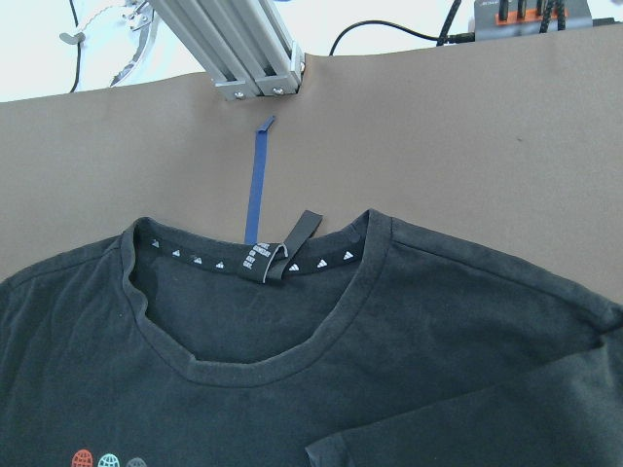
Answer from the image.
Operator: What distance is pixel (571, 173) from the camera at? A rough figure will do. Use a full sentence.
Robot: By my estimate, pixel (571, 173) is 28 centimeters from the camera.
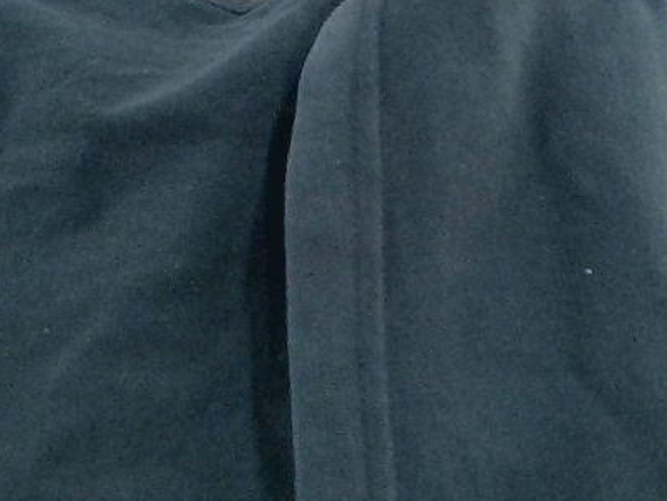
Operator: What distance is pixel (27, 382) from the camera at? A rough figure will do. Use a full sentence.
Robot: By my estimate, pixel (27, 382) is 19 centimeters from the camera.
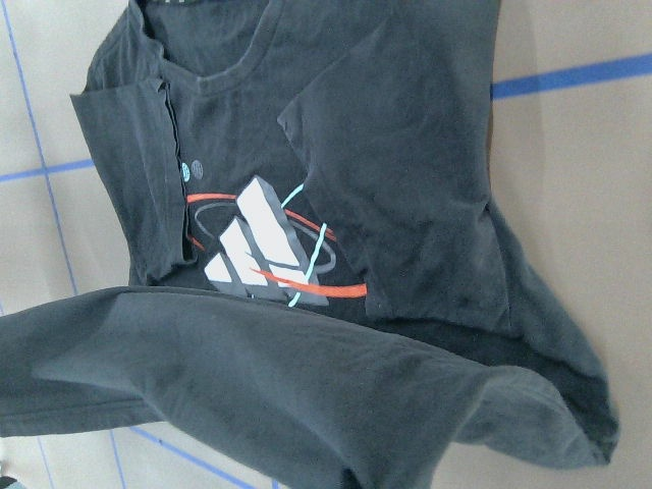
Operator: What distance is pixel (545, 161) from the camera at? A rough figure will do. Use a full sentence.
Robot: By my estimate, pixel (545, 161) is 27 centimeters from the camera.
